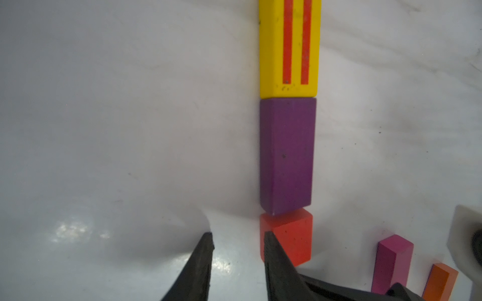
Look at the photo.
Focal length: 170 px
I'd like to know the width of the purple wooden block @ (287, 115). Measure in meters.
approx. 0.029 m

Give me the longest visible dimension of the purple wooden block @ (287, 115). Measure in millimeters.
approx. 58 mm

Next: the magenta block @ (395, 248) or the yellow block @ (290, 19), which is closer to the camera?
the yellow block

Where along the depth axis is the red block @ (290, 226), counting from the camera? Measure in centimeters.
approx. 9.5 cm

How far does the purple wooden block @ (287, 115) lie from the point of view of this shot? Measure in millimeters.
approx. 85 mm

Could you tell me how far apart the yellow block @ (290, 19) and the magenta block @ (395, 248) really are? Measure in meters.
approx. 0.203 m

